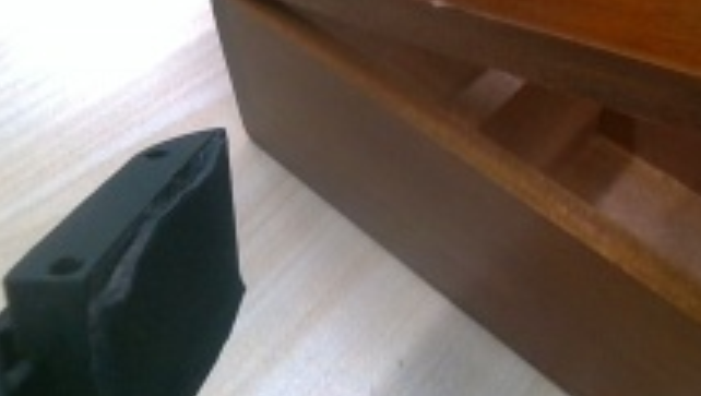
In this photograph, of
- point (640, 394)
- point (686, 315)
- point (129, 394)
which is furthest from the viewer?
point (640, 394)

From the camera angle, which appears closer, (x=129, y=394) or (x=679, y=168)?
(x=129, y=394)

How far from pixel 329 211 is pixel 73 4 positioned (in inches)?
4.67

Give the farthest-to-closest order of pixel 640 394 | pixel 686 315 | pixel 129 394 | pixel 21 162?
pixel 21 162 > pixel 640 394 > pixel 686 315 > pixel 129 394

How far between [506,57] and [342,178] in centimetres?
8.0

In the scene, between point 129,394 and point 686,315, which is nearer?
point 129,394

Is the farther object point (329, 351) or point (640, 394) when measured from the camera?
point (329, 351)

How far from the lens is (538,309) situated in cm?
13.9

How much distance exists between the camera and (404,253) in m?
0.17

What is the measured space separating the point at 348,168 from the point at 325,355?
4.2 cm

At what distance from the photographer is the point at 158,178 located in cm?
8.6

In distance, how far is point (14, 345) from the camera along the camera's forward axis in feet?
0.24

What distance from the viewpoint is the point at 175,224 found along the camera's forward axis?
0.08 meters

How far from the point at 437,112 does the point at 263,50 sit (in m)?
0.05

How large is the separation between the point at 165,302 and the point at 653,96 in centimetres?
6.0

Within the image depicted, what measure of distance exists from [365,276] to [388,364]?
2.3 cm

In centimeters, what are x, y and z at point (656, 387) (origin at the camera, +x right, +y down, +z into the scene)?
(5.5, 3.4, 12.5)

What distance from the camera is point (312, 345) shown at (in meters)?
0.17

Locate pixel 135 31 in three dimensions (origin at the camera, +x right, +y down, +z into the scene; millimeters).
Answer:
(-67, -53, 227)

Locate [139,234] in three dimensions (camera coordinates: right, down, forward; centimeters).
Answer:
(-2.2, 0.4, 7.8)

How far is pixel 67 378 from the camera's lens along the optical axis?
7.2 cm

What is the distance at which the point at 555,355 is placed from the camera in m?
0.15

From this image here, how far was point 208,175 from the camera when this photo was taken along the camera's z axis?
0.09 metres
